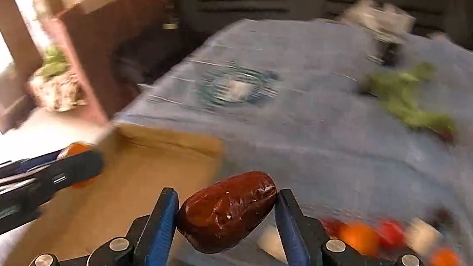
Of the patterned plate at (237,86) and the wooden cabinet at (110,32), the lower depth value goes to the patterned plate.
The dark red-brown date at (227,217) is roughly 0.03 m across.
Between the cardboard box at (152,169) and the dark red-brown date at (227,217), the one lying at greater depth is the cardboard box.
